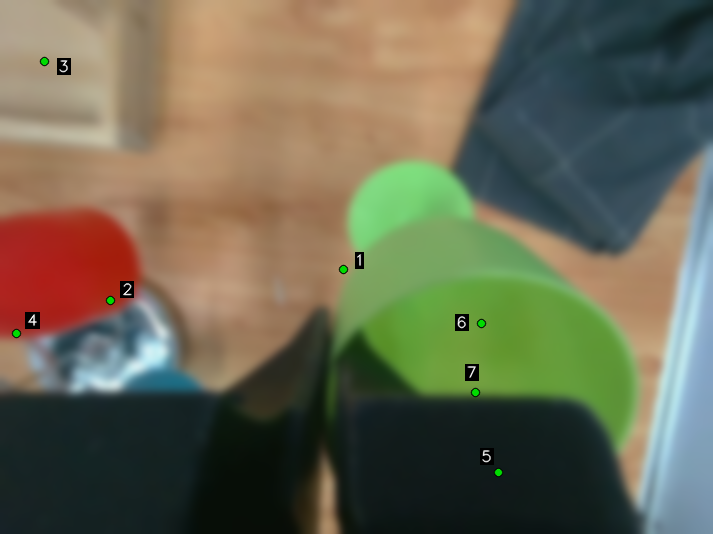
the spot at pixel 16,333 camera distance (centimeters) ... 24.0
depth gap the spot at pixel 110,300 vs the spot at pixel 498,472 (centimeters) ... 25.8
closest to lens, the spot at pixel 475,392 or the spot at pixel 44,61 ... spot at pixel 475,392
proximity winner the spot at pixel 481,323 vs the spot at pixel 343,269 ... spot at pixel 481,323
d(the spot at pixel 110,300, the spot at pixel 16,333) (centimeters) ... 5.7
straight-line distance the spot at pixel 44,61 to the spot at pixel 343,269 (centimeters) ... 32.5
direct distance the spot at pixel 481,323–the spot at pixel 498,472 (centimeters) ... 14.3
